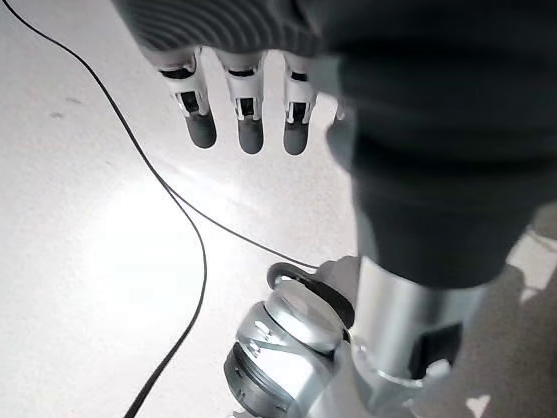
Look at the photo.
> Where along the depth axis is the surface at <337, 302>, counting from the camera?
A: 116.4cm B: 233.5cm C: 58.0cm
C
> Estimate the distance between the camera and the surface at <197, 296>.
A: 61.0cm B: 105.1cm
A
> camera to the surface at <5, 387> distance pls
A: 64.0cm B: 36.5cm
A
